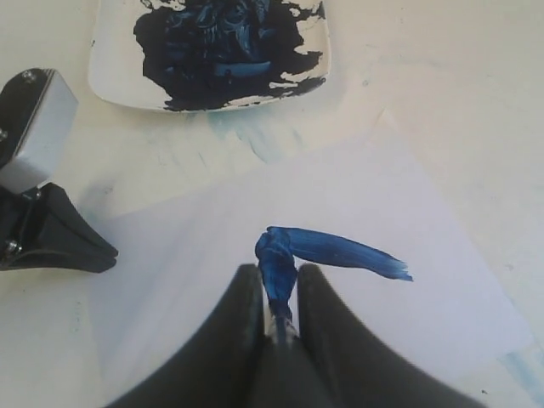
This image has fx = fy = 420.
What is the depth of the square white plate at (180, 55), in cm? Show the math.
Physical size ≈ 24.2 cm
Edges: (91, 55), (330, 55)
Apparent size = 330 − 91 = 239 px
Depth = focal length × physical size ÷ apparent size = 420 × 24.2 ÷ 239 = 42.5 cm
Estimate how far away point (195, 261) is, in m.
0.336
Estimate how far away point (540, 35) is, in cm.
45.0
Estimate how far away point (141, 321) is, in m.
0.313
